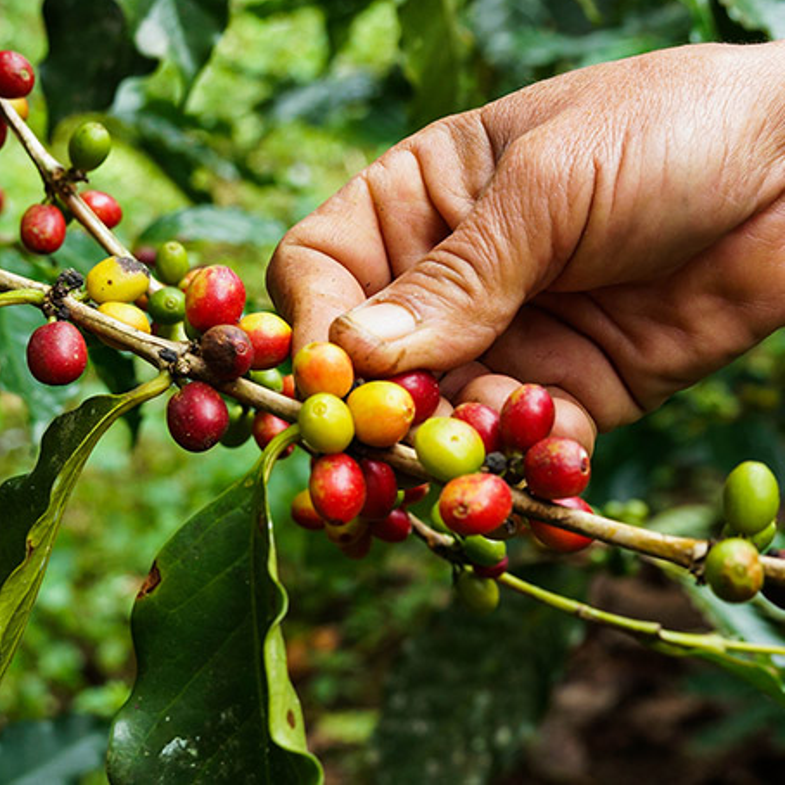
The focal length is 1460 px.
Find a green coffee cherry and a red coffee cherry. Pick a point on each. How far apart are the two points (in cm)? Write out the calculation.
Green coffee cherry: pixel (751, 498), depth ≈ 31.8 cm
Red coffee cherry: pixel (336, 488), depth ≈ 32.9 cm
Difference across the image ≈ 9.0 cm
Depth difference = 32.9 - 31.8 = 1.1 cm
Distance = √(difference across the image² + depth difference²) = √(9.0² + 1.1²) = 9.1 cm
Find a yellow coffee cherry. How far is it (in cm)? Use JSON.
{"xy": [381, 412], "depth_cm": 33.5}
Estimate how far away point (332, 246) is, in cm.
43.3
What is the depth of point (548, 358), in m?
0.460
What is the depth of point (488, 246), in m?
0.389
